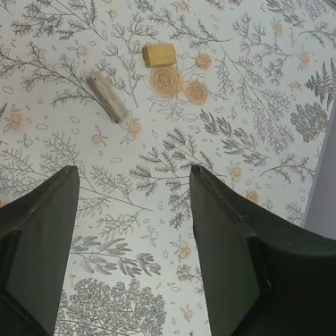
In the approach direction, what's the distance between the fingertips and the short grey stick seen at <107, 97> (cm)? 15.8 centimetres
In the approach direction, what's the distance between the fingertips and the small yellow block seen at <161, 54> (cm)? 21.8 centimetres
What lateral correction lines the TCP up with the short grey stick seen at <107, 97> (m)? left 0.027 metres
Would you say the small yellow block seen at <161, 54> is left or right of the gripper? right
